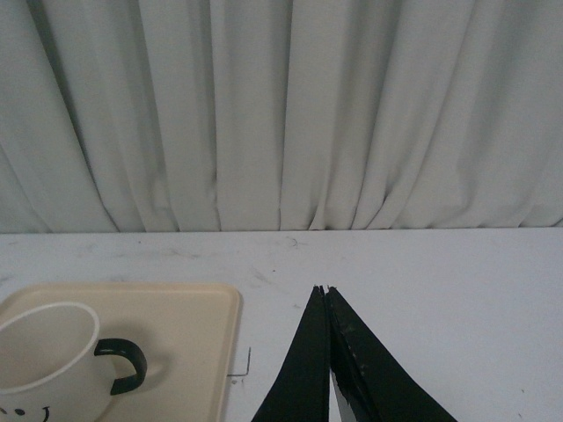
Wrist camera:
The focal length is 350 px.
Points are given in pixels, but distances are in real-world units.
Prompt: Quick check: how far is point x=547, y=403 from point x=82, y=247? Tell me briefly.
Response: The distance from point x=547, y=403 to point x=82, y=247 is 62.9cm.

Prompt: If I'm looking through this camera, how far away is point x=178, y=322? Tell me briefly.
Response: Point x=178, y=322 sits 42.5cm from the camera.

Prompt: Is distance camera to point x=171, y=265 smaller than 70cm? (yes/no)
Response: yes

Prompt: Quick one: depth of point x=82, y=247? Tell me briefly.
Response: Looking through the camera, point x=82, y=247 is about 55.3cm away.

Prompt: Which sits in front relative to the camera, point x=547, y=403 or point x=500, y=114? Answer in a sentence.
Response: Of point x=500, y=114 and point x=547, y=403, the one nearer the lens is point x=547, y=403.

Prompt: Point x=532, y=243 — depth? Tell me briefly.
Response: Point x=532, y=243 lies at roughly 56.4cm from the camera.

Prompt: Point x=131, y=96 closer than 30cm to the lens? (yes/no)
Response: no

Prompt: Give an estimate of the distance between point x=532, y=243 and point x=178, y=322. Tell me briefly.
Response: The distance separating point x=532, y=243 and point x=178, y=322 is roughly 55.8cm.

